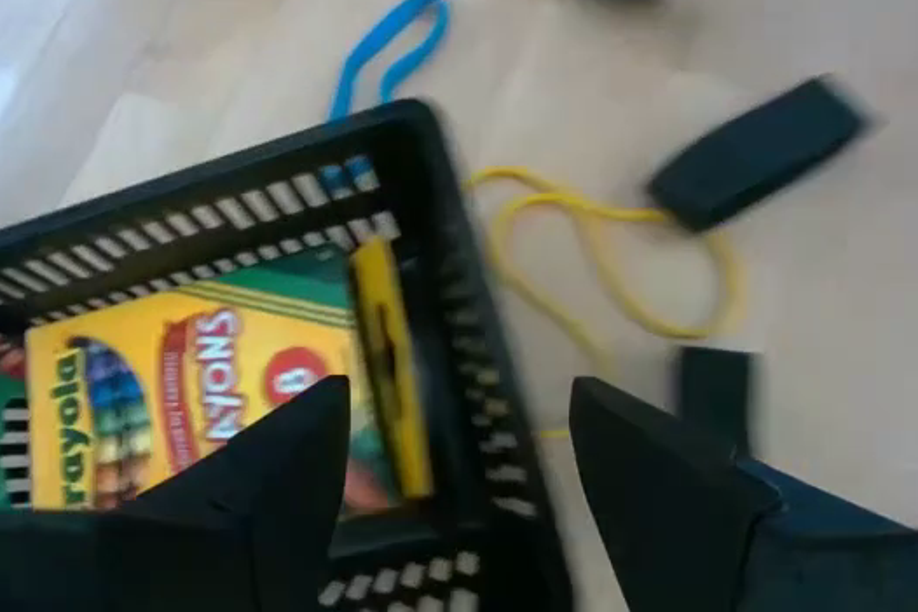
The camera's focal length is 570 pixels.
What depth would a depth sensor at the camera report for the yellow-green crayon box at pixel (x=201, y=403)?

0.150 meters.

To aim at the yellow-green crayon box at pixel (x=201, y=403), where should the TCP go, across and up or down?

0.065 meters left, 0.021 meters down.

